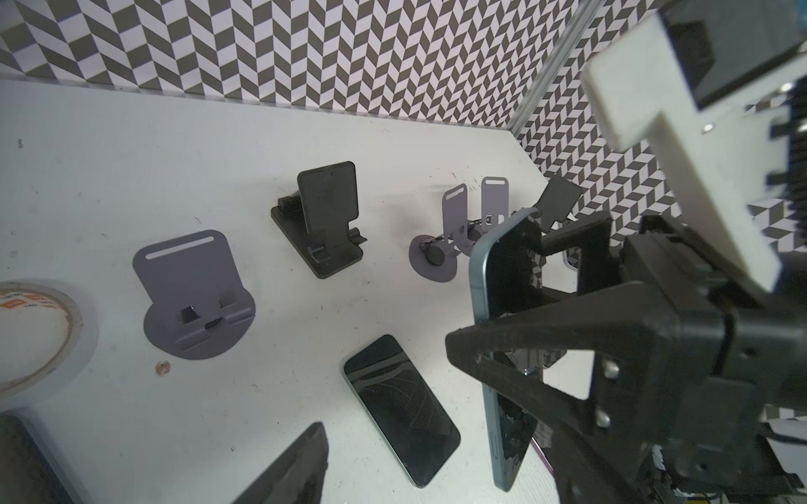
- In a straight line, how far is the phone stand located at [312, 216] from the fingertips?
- 28.2 cm.
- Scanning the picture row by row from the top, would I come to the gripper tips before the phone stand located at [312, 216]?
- No.
